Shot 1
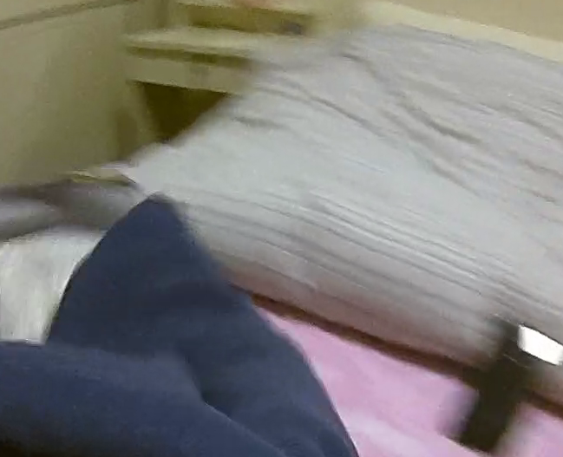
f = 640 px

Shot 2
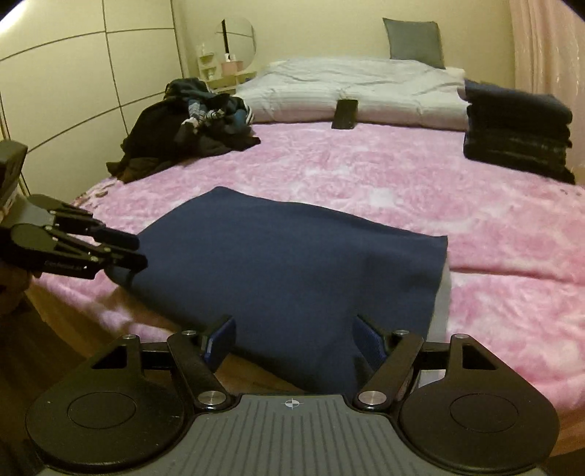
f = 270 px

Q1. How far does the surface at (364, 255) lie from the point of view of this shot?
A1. About 9 inches.

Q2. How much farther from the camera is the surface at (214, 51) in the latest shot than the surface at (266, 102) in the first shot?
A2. 21 inches.

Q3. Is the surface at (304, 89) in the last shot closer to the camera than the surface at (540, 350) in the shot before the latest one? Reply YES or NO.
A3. NO.

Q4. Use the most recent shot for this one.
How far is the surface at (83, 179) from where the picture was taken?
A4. About 51 inches.

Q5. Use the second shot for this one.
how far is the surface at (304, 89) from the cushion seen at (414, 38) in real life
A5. About 42 inches.

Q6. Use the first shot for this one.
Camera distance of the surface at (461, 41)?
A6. About 53 inches.

